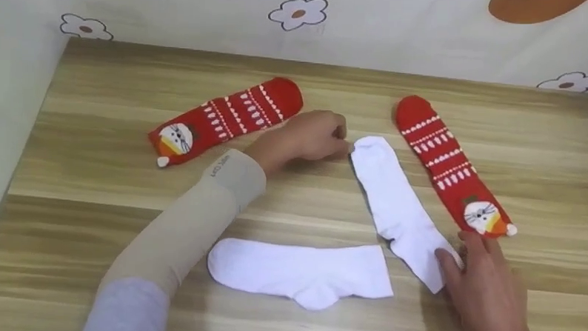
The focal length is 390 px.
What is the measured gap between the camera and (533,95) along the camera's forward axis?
29.68 inches

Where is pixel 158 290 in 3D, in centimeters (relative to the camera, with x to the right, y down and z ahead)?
(-13.2, 12.1, 37.5)

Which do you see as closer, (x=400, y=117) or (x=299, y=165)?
(x=299, y=165)

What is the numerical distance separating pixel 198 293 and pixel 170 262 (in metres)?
0.15

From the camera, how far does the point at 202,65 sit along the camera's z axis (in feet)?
2.21

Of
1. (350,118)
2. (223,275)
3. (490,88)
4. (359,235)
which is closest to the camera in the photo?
(223,275)

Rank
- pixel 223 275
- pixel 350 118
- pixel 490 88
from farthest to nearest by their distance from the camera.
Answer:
pixel 490 88 → pixel 350 118 → pixel 223 275

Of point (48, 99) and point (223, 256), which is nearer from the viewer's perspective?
point (223, 256)

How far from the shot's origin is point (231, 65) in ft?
2.23

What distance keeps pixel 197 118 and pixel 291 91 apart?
171mm

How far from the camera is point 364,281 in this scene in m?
0.57

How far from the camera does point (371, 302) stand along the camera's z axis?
57.0cm

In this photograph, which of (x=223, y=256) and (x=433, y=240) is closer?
(x=223, y=256)

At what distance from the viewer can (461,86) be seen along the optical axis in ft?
2.42

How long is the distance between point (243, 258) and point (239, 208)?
0.367 ft

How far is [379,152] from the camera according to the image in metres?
0.65

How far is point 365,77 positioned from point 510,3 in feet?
0.80

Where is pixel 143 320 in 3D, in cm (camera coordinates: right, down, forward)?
(-13.5, 13.8, 34.5)

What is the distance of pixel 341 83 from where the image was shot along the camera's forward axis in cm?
70.1

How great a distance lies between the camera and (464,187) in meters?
0.66

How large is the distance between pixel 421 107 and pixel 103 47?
1.924 ft

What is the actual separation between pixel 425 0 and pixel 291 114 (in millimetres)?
263

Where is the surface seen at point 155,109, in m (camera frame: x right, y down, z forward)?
(-0.236, -0.095, 0.635)
